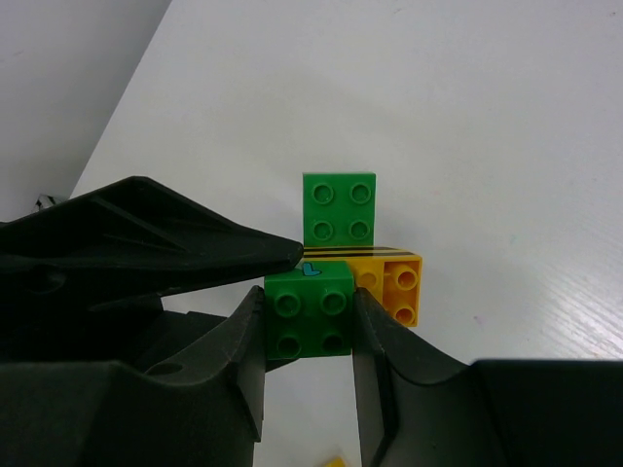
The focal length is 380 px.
<question>Find which of pixel x=601, y=279 and pixel x=505, y=79 lies farther from the camera.</question>
<answer>pixel x=505, y=79</answer>
<question>Give an estimate of the distance between pixel x=224, y=144 and pixel x=111, y=49.</question>
<answer>about 313 millimeters</answer>
<question>What's nearer the camera in this picture, pixel x=111, y=49 or pixel x=224, y=144?</question>
<answer>pixel x=224, y=144</answer>
<question>closer one? pixel x=402, y=56 / pixel x=544, y=92</question>
<answer>pixel x=544, y=92</answer>
<question>Find the distance between pixel x=505, y=79 and pixel x=462, y=78.</question>
<answer>about 35 millimeters</answer>
<question>From the camera, how far is pixel x=462, y=78?</question>
<answer>about 333 millimeters</answer>
<question>Could you work out the distance between pixel x=601, y=279 and pixel x=402, y=56?</question>
<answer>about 254 millimeters</answer>
